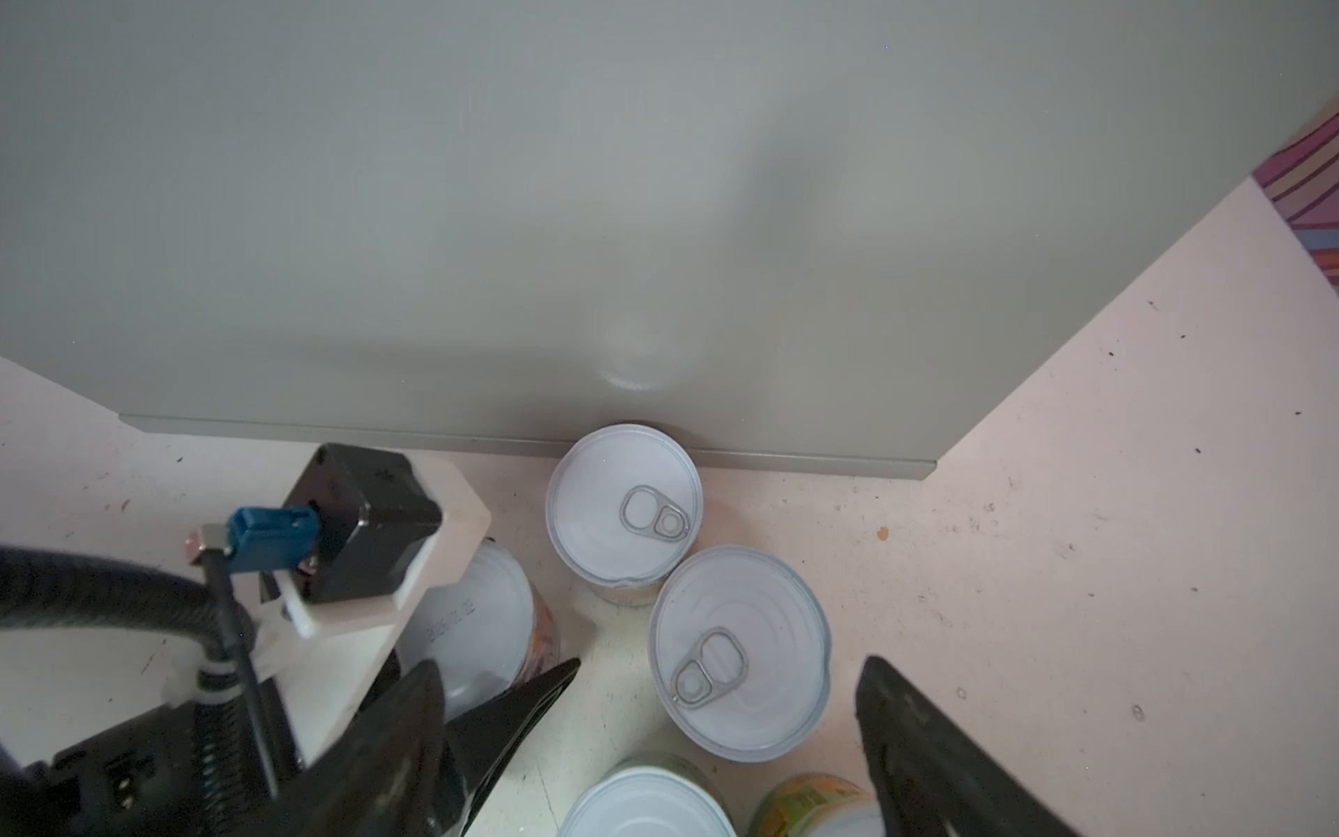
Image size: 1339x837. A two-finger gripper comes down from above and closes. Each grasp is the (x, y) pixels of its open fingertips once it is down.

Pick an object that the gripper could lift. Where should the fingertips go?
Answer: [[620, 635], [732, 529]]

